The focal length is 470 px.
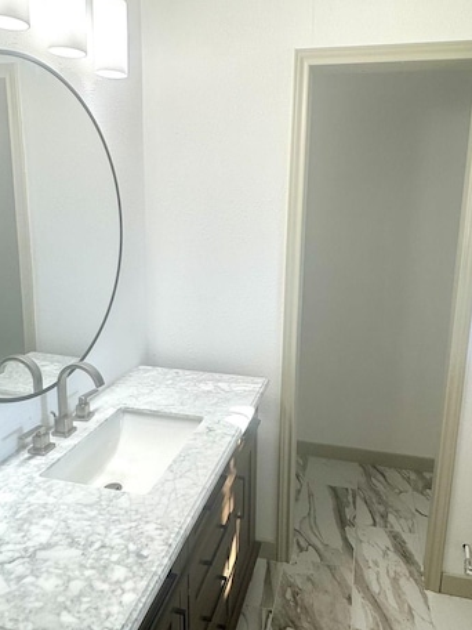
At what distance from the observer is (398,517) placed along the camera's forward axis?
2504mm

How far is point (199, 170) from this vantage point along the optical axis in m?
1.91

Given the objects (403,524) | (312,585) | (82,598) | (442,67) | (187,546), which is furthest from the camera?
(403,524)

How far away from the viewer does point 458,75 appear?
2385 millimetres

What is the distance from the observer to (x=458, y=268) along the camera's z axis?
175 cm

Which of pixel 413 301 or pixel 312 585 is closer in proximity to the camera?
pixel 312 585

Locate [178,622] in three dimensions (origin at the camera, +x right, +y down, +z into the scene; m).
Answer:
(-0.13, 0.71, 1.14)

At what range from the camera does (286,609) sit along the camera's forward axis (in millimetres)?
1944

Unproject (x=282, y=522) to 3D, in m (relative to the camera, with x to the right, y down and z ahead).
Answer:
(0.21, 0.92, 2.16)

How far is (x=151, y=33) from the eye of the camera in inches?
72.5

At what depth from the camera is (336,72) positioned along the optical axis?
5.82 feet

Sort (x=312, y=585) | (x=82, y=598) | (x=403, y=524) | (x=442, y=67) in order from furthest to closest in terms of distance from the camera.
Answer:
(x=403, y=524) → (x=312, y=585) → (x=442, y=67) → (x=82, y=598)

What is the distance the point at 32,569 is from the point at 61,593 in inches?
3.6

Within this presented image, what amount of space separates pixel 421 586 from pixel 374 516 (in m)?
0.46

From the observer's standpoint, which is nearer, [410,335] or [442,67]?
[442,67]

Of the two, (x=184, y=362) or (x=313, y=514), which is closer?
(x=184, y=362)

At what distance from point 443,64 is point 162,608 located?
6.15ft

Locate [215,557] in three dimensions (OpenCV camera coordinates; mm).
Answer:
(-55, 706, 1429)

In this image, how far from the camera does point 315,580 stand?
209 cm

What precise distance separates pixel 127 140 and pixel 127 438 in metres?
1.12

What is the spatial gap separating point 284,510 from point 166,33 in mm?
2067

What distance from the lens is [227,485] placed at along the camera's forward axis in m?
1.48

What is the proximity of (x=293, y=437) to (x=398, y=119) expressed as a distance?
179 centimetres
